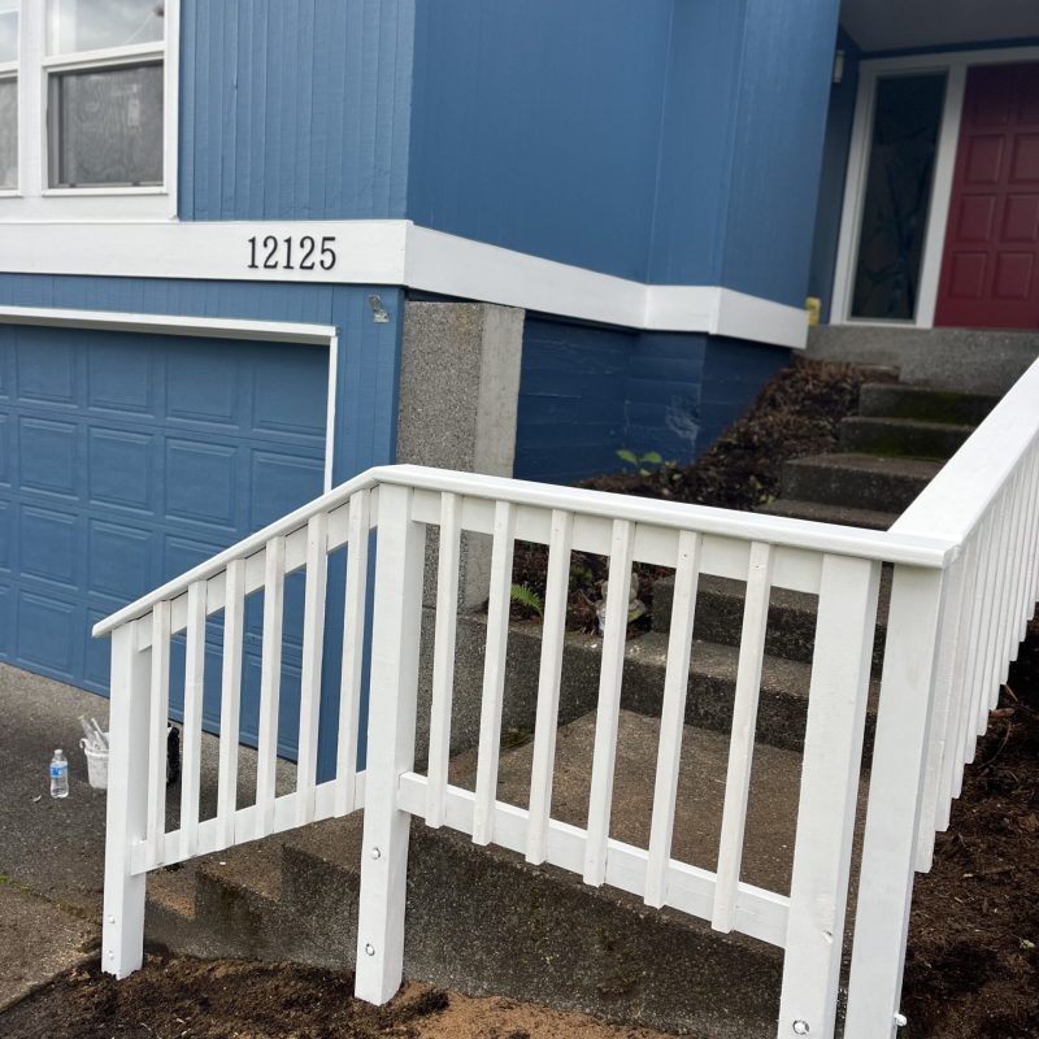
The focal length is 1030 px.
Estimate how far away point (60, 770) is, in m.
5.010
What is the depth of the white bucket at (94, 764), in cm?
510.2
